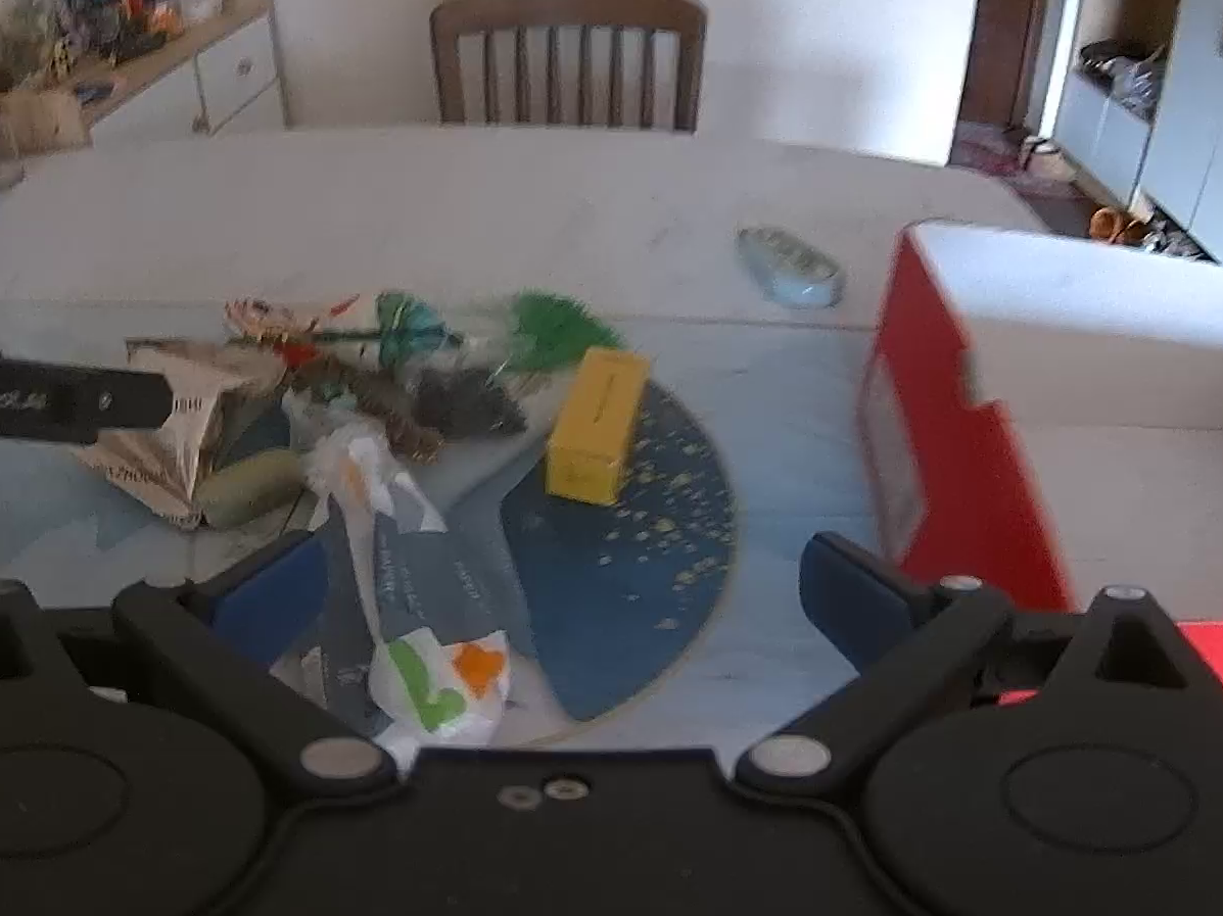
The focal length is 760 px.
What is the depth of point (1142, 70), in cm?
199.0
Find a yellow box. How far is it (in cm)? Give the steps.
Pixel: (586, 455)
Edge pixels: (558, 416), (633, 433)
Span in pixels = sqrt((633 - 558)^2 + (433 - 416)^2) = 77 px
Physical span: about 3.4 cm
Depth = focal length * physical span / span in pixels = 760 * 3.4 / 77 = 33.6 cm
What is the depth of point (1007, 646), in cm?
7.7
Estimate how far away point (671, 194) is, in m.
0.57
